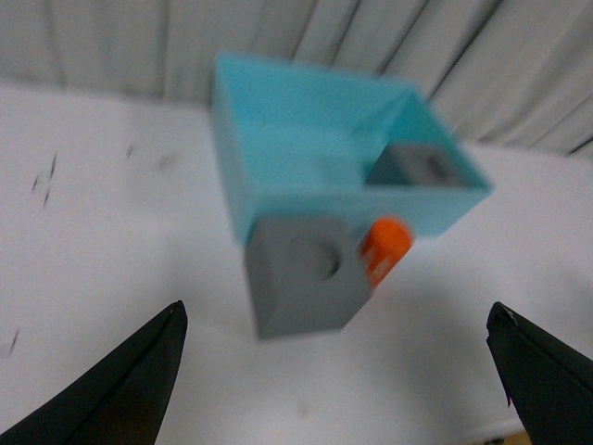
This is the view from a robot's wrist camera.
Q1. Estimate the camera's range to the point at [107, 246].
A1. about 0.375 m

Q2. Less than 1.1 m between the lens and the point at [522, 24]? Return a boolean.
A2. true

